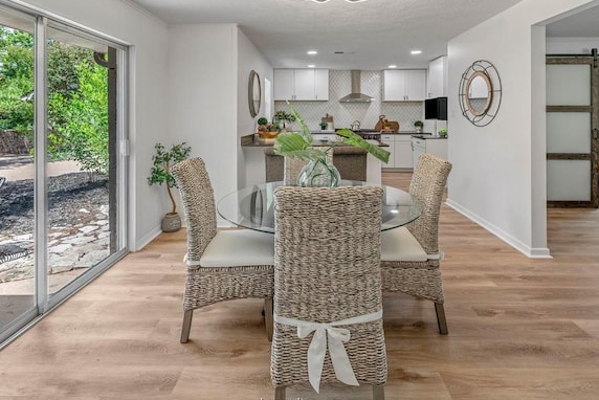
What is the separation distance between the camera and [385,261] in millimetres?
2395

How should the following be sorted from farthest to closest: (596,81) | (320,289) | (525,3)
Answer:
(596,81) → (525,3) → (320,289)

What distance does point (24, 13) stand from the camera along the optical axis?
2.58 metres

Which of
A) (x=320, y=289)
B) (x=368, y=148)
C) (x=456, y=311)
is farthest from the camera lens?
(x=456, y=311)

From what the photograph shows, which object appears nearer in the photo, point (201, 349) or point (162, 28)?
point (201, 349)

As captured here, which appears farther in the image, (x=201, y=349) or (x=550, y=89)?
(x=550, y=89)

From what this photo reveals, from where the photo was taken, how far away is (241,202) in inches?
106

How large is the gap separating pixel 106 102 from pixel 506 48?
3.86m

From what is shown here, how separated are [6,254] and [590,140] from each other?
267 inches

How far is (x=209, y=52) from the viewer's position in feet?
16.1

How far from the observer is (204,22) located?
477cm

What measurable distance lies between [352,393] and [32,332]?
1867mm

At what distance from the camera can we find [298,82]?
9.67 meters

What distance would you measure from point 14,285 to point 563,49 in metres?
6.81

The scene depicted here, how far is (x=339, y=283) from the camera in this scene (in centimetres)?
161

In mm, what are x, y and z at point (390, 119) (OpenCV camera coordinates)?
(2155, -1905, 10293)

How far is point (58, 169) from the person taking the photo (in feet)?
9.90

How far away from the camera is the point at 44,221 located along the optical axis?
2788 mm

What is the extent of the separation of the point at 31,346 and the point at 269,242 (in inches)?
54.9

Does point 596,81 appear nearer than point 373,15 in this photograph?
No

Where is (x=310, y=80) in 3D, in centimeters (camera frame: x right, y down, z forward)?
(25, -268, 967)

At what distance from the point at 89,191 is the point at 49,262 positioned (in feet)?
2.50

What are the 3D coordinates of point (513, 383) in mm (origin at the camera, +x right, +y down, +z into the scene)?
(985, 845, 2011)
